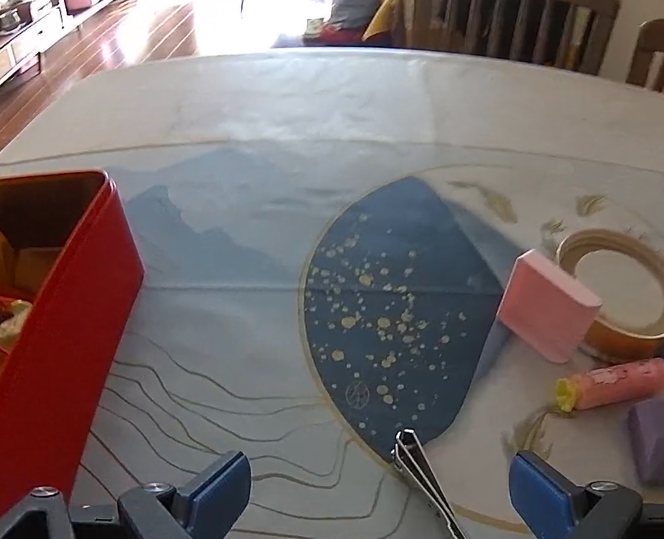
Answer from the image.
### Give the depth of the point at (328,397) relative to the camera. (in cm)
~21.2 centimeters

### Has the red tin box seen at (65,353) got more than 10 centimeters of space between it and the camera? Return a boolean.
true

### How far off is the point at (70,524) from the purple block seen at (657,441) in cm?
~21.3 centimeters

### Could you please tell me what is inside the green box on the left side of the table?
The box on the left is red, not green.

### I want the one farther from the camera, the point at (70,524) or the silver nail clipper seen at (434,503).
the silver nail clipper seen at (434,503)

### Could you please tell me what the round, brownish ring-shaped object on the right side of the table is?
It looks like a roll of tape lying flat on the table.

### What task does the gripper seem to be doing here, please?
It seems to be reaching for the small metal nail clipper on the table, perhaps to pick it up.

